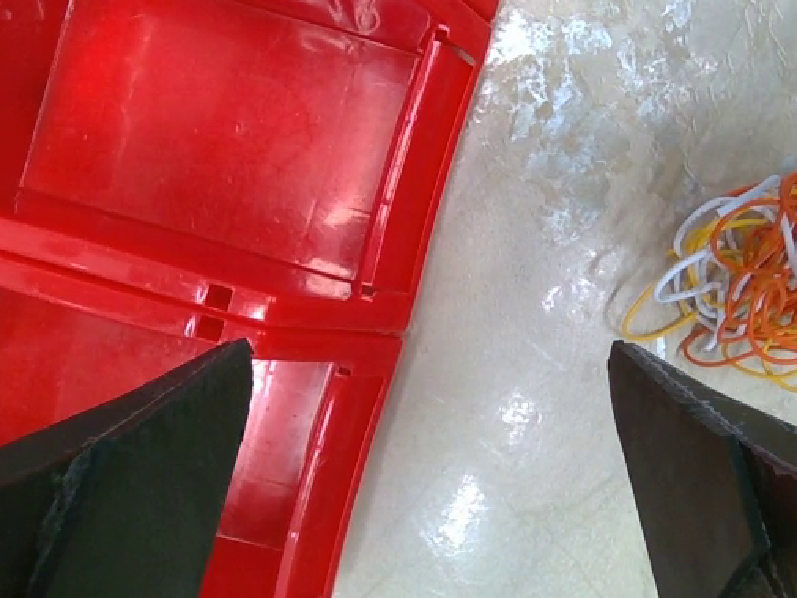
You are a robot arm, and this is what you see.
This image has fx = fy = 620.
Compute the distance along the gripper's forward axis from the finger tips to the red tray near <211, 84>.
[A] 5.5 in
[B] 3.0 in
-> A
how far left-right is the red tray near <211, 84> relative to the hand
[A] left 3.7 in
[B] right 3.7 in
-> A
